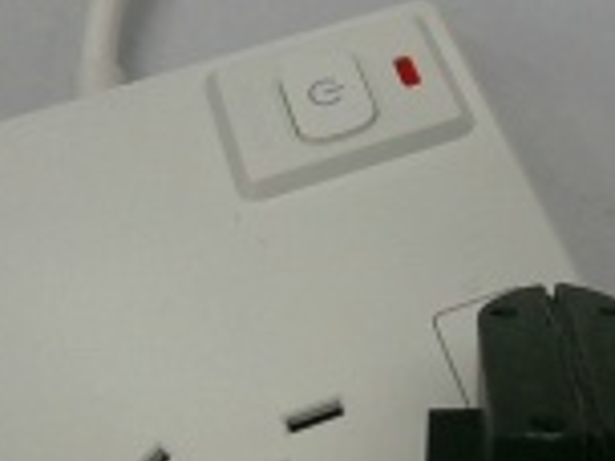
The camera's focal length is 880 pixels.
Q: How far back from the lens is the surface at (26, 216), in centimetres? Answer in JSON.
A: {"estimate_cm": 14.6}
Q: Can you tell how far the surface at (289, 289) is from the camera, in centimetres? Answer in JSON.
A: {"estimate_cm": 12.9}
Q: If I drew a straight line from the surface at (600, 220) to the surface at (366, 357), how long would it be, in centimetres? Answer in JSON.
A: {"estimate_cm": 6.0}
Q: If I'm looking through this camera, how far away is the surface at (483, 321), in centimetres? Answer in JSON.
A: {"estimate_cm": 9.2}
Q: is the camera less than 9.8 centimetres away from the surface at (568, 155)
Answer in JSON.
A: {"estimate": false}
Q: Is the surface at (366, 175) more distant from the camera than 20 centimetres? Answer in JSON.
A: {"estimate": false}
